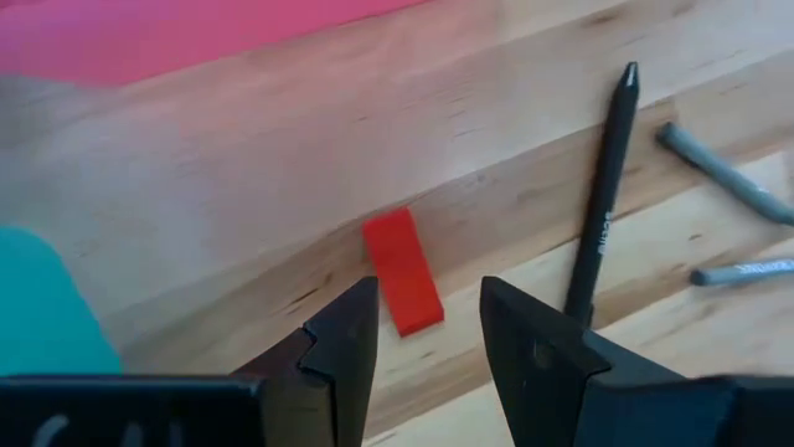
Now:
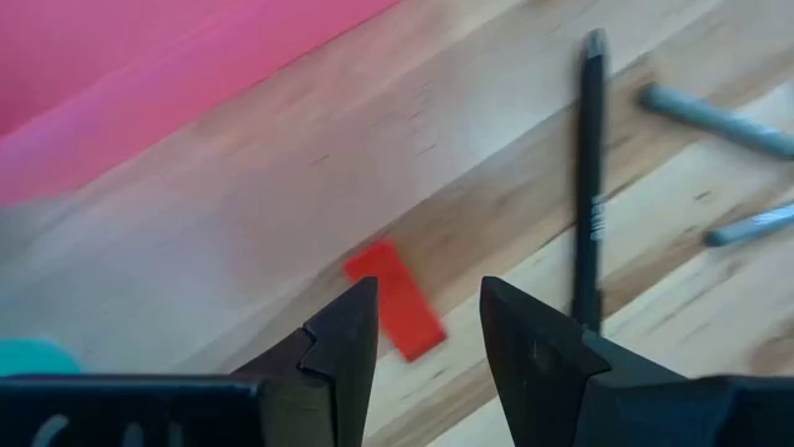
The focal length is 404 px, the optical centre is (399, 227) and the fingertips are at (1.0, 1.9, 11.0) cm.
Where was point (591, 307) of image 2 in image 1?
[584, 316]
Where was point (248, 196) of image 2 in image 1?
[282, 138]
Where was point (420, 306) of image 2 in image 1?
[425, 283]
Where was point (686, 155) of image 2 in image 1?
[688, 196]
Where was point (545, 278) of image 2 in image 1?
[546, 281]
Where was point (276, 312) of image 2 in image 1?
[281, 260]
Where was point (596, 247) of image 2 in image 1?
[599, 261]
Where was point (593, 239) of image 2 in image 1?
[599, 252]
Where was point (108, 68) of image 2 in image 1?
out of view
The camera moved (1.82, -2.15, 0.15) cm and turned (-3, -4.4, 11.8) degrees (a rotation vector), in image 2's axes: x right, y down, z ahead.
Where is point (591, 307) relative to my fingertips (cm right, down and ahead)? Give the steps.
Match in image 1: (584, 316)
Lens distortion: small
With the camera's turn undone = (584, 316) rotated by (3, 4.4, -11.8) degrees = (634, 253)
Shift in y = 253 - 307 = -54 px
Pixels from centre = 253 - 227 = 26 px
Depth = (focal length * move down - pixels from centre * move ahead) / shift = (404 * (-2.15) - 26 * 0.15) / (-54) = (-868.6 - 3.9) / (-54) = -872.5 / (-54) = 16.2 cm
Right of the camera = (x - centre x) * depth / focal length = (591 - 399) * 16.2 / 404 = 7.7 cm
Down from the camera = (y - centre y) * depth / focal length = (307 - 227) * 16.2 / 404 = 3.2 cm
From the fingertips = (right, down, depth) - fingertips = (7.7, 3.2, 16.2) - (1.0, 1.9, 11.0) = (6.7, 1.3, 5.2) cm
Between the fingers? no
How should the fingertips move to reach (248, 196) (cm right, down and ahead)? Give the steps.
Match in image 1: (282, 138)
Lens distortion: small
With the camera's turn undone = (282, 138) rotated by (3, 4.4, -11.8) degrees = (296, 140)
Shift in y = 140 - 196 = -56 px
Pixels from centre = 140 - 227 = -87 px
Depth = (focal length * move down - pixels from centre * move ahead) / shift = (404 * (-2.15) - (-87) * 0.15) / (-56) = (-868.6 - (-13.05)) / (-56) = -855.55 / (-56) = 15.3 cm
Right of the camera = (x - centre x) * depth / focal length = (248 - 399) * 15.3 / 404 = -5.7 cm
Down from the camera = (y - centre y) * depth / focal length = (196 - 227) * 15.3 / 404 = -1.2 cm
From the fingertips = (right, down, depth) - fingertips = (-5.7, -1.2, 15.3) - (1.0, 1.9, 11.0) = (-6.7, -3.1, 4.3) cm
Between the fingers? no
